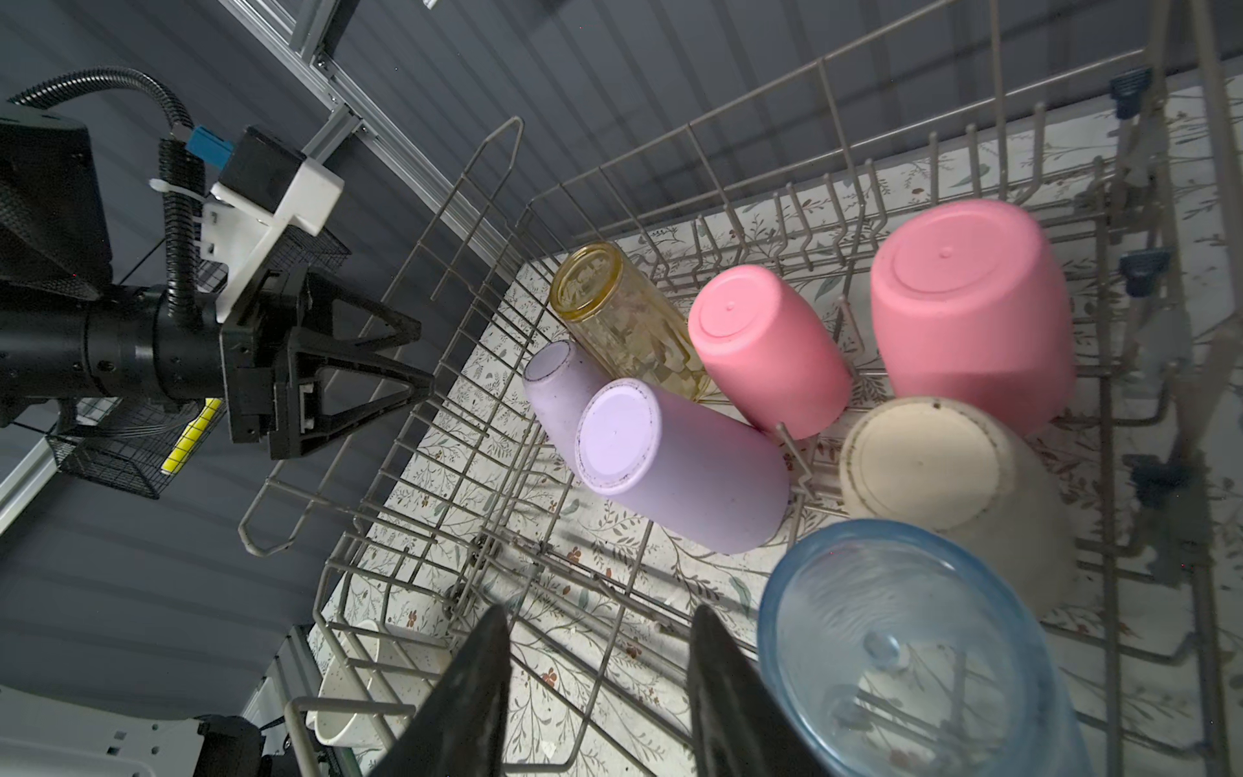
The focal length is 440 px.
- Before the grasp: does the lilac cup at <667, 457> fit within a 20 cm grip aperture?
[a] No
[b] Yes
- [b]
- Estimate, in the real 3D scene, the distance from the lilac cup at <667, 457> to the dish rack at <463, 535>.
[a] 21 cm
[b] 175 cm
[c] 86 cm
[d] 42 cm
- [d]
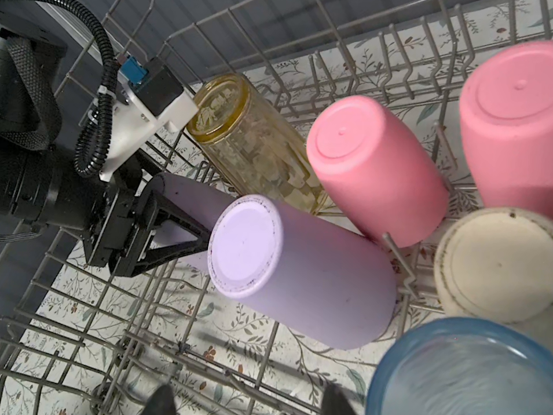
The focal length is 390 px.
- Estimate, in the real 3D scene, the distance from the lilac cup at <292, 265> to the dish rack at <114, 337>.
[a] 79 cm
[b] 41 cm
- [b]
